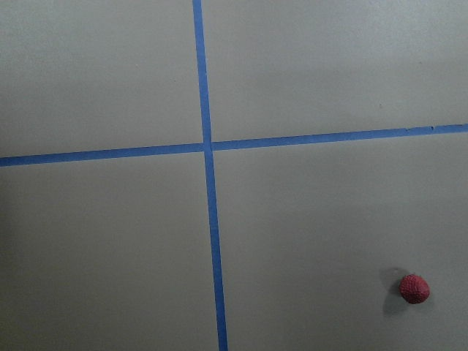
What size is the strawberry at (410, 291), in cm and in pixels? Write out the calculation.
Actual span ~ 2.9 cm
Edge pixels: (404, 298), (423, 279)
Span in the image = sqrt((423 - 404)**2 + (298 - 279)**2) = 27 px
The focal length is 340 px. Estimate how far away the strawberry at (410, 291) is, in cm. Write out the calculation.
Depth = focal length * actual span / span in the image = 340 * 2.9 / 27 = 36.5 cm
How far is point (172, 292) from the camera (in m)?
0.380
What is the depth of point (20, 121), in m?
0.381
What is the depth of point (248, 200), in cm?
38.7
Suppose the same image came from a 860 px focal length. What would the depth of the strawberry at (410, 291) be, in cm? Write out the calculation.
Depth = focal length * actual span / span in the image = 860 * 2.9 / 27 = 92.4 cm
